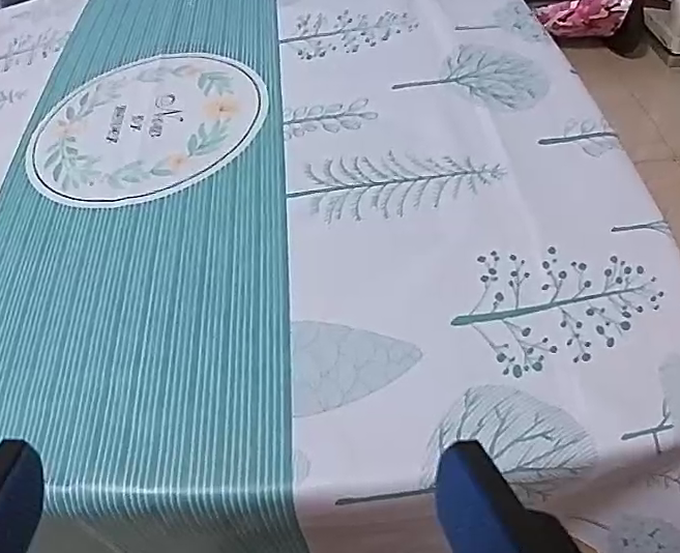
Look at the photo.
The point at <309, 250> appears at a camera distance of 37.8 cm.
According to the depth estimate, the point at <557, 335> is 32.8 cm from the camera.
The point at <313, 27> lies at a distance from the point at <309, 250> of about 27.6 cm.
